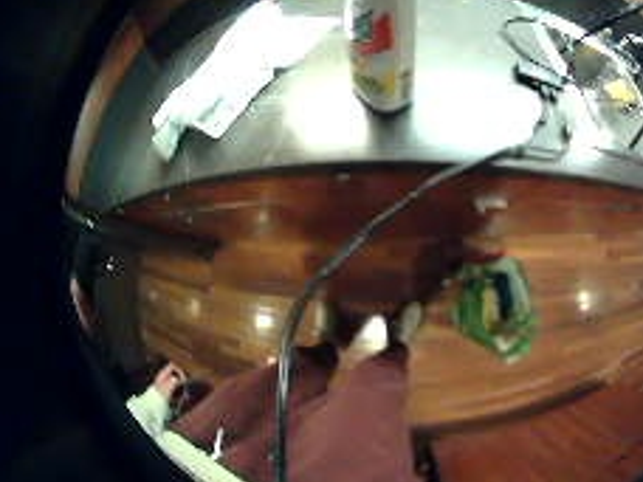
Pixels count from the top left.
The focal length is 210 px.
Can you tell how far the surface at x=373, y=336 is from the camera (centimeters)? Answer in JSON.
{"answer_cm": 125.3}
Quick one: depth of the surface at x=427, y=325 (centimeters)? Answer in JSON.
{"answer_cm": 121.6}
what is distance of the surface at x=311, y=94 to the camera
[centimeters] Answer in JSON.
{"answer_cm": 26.9}
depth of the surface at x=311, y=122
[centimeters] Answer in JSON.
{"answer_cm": 26.0}
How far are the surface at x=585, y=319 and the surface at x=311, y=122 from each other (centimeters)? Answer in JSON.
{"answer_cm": 202.1}
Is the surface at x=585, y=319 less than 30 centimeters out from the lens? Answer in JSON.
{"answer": false}
